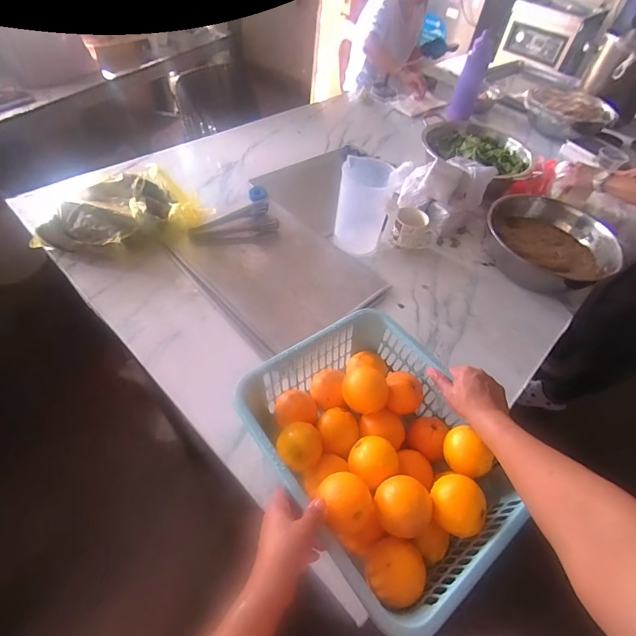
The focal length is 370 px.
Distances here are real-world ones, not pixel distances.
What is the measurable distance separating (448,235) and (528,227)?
20.5cm

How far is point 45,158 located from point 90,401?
1.31 metres

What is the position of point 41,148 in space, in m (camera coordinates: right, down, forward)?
(-1.440, -0.880, 1.932)

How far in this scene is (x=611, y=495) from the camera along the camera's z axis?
1.109 ft

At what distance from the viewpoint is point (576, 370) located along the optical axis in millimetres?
1511

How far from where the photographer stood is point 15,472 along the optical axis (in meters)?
1.72

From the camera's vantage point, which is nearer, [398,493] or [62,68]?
[398,493]

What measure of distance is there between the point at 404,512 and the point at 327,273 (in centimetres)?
59.0

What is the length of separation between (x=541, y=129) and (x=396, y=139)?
0.65 metres

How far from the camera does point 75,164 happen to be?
2077 mm

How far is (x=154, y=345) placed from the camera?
74.1cm

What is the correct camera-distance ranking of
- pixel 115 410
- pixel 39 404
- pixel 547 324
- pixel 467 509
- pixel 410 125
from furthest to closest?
pixel 115 410
pixel 39 404
pixel 410 125
pixel 547 324
pixel 467 509

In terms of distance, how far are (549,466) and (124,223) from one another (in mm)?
908

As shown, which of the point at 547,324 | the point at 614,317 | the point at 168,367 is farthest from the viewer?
the point at 614,317

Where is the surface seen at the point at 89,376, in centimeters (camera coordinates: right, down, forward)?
(-126.4, 32.3, 205.3)

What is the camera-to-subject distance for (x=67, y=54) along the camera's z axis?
152.1 cm

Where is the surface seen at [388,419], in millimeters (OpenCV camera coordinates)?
(120, 172, 629)

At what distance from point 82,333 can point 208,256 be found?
1511 millimetres

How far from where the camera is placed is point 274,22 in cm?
216.9

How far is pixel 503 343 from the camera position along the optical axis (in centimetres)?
81.7

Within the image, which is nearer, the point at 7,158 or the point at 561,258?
the point at 561,258

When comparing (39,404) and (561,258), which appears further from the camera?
(39,404)

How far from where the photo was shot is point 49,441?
1.87m
